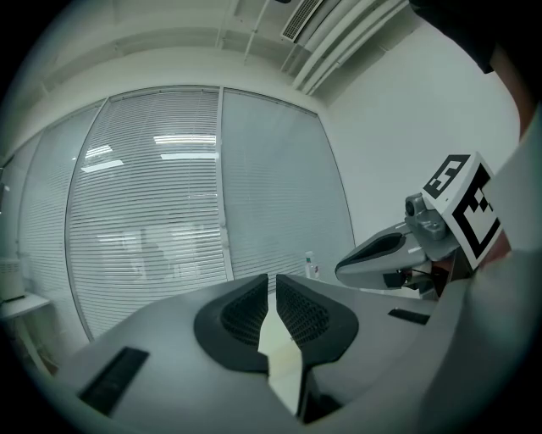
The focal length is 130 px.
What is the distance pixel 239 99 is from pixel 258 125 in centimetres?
35.3

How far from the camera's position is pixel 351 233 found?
108.8 cm

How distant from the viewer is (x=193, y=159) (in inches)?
25.49

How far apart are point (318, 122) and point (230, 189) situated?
134.2 cm

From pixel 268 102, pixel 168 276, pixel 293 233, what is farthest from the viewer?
pixel 268 102

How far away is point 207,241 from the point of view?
60.7cm

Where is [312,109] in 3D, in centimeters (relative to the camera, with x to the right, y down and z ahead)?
(50.2, -128.6, 126.8)

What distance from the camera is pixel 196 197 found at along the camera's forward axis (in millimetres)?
623

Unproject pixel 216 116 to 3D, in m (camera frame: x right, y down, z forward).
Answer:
(-0.406, -0.718, 0.756)

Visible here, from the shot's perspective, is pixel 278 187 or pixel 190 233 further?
pixel 278 187

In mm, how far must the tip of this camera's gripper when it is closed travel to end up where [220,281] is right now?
626

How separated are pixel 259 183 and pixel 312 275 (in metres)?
0.638

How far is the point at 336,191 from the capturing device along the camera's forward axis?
1.104m

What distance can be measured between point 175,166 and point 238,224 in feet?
1.617

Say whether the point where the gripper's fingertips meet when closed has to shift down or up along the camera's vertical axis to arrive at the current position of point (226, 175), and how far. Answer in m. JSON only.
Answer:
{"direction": "up", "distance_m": 0.283}

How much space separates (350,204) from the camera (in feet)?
3.730

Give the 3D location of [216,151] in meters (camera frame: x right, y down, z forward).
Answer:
(-0.346, -0.395, 0.713)

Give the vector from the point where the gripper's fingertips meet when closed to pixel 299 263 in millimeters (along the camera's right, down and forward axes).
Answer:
(171, 265, 686)

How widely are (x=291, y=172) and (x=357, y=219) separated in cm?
77.3

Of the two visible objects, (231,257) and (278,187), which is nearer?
(231,257)

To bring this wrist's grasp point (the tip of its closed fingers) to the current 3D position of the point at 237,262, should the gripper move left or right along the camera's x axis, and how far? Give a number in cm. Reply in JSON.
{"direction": "left", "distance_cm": 19.3}

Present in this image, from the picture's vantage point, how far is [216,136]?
729mm

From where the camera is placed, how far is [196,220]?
601mm

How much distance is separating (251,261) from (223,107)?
3.771 feet

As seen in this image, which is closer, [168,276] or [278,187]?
[168,276]

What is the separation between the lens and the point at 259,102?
37.72 inches

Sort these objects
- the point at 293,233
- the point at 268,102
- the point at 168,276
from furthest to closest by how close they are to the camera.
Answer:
the point at 268,102
the point at 293,233
the point at 168,276
